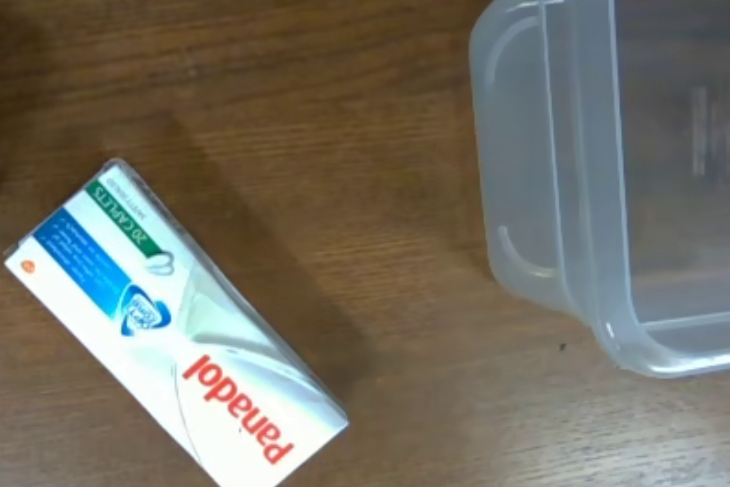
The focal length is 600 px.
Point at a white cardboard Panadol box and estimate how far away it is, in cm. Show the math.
Location: (111, 263)
Opposite edges: (61, 208), (293, 468)
Span in pixels = sqrt((293 - 61)^2 + (468 - 208)^2) = 348 px
Real span ≈ 11.8 cm
Distance from the camera = focal length * real span / span in pixels = 600 * 11.8 / 348 = 20.3 cm
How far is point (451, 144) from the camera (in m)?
0.232
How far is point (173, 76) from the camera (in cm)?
21.8
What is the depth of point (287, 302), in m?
0.234
